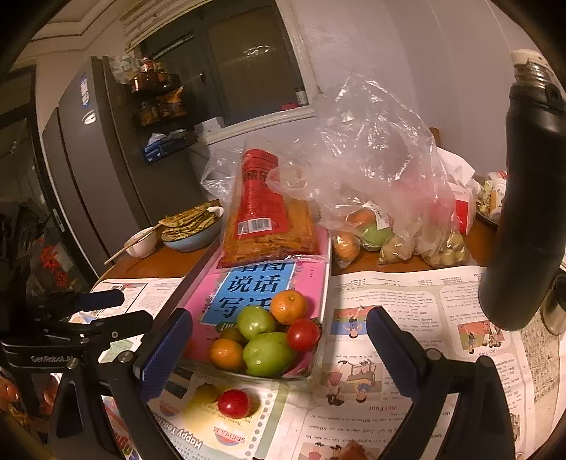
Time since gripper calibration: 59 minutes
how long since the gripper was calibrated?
The gripper was calibrated 59 minutes ago.
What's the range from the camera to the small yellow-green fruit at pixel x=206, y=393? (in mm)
Roughly 177 mm.
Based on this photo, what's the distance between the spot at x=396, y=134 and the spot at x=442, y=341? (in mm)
Estimated: 254 mm.
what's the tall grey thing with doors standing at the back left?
a refrigerator
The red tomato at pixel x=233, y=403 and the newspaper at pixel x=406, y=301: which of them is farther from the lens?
Looks like the newspaper.
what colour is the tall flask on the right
black
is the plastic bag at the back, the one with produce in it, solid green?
No, that plastic bag is clear and see-through.
